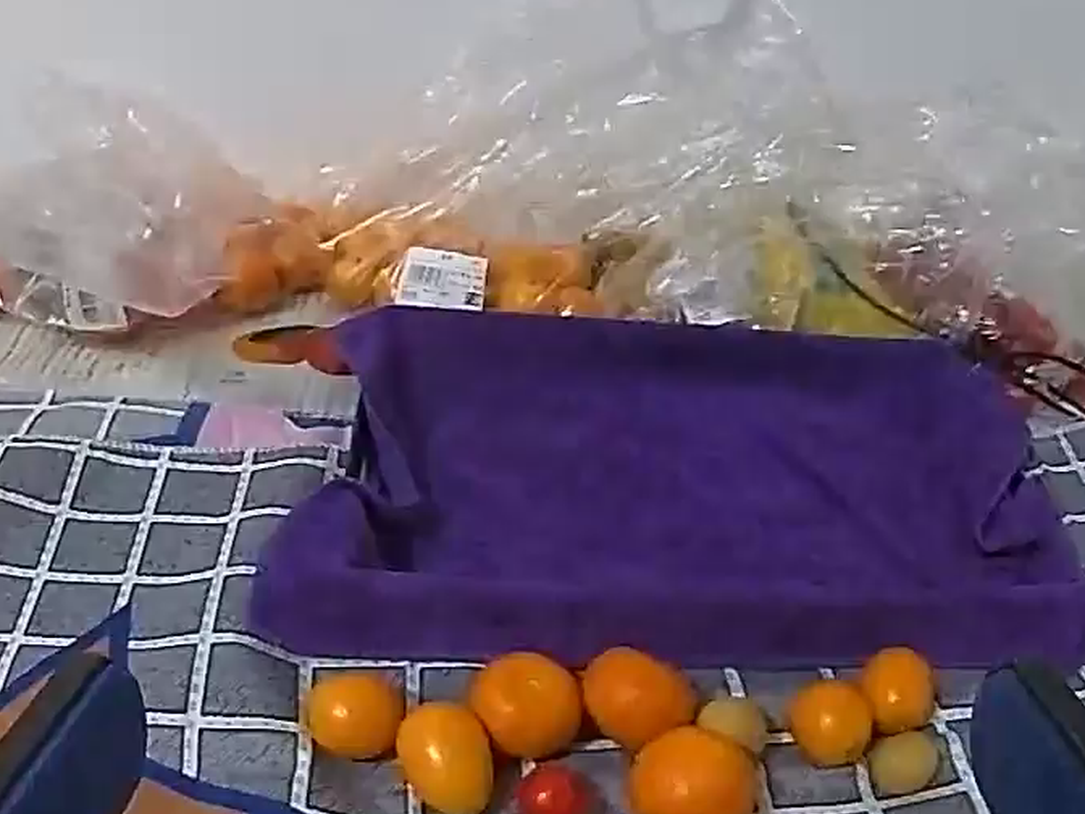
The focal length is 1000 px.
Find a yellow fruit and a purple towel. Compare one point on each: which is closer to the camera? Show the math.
Yellow fruit: at (528, 698), depth ~ 33.8 cm
Purple towel: at (564, 486), depth ~ 47.1 cm
Depths: 33.8 < 47.1
Closer: yellow fruit
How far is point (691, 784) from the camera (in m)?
0.30
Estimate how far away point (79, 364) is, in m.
0.52
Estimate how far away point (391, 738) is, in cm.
33.2
